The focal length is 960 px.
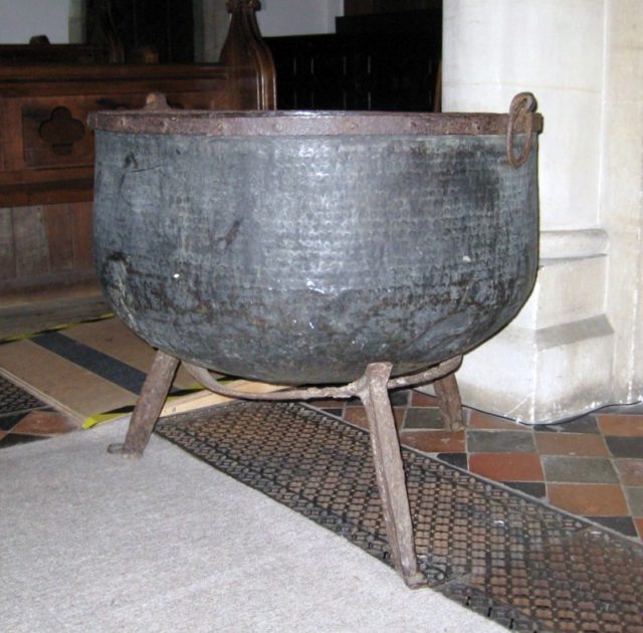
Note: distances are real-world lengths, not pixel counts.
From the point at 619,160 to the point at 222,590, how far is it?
1321 mm

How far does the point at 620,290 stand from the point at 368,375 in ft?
3.21

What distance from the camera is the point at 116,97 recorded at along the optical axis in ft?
10.5

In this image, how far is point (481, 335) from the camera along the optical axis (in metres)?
1.58

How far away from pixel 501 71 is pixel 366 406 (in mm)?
891

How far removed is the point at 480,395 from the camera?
7.22 ft

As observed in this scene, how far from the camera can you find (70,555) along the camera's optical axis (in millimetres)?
1519

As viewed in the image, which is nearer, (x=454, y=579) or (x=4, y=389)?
(x=454, y=579)

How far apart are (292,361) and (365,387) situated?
122 mm

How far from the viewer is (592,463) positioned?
191 cm

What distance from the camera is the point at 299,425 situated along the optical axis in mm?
2104

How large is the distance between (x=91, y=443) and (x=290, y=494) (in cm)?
50

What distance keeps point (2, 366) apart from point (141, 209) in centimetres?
122

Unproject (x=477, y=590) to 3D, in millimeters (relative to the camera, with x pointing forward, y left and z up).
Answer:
(1420, -230, -403)

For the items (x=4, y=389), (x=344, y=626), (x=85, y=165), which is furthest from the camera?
(x=85, y=165)

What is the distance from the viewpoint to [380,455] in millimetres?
1480

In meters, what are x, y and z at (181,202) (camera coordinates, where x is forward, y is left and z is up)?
(1.43, 0.21, 0.17)

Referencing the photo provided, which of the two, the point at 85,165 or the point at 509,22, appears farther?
the point at 85,165

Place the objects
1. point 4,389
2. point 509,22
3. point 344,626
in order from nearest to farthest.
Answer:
1. point 344,626
2. point 509,22
3. point 4,389

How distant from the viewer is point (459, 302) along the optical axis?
4.80 ft

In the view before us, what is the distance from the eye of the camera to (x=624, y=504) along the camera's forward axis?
172 centimetres

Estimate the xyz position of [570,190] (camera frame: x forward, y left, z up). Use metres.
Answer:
(2.11, -0.54, 0.28)

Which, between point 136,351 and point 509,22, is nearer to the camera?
point 509,22
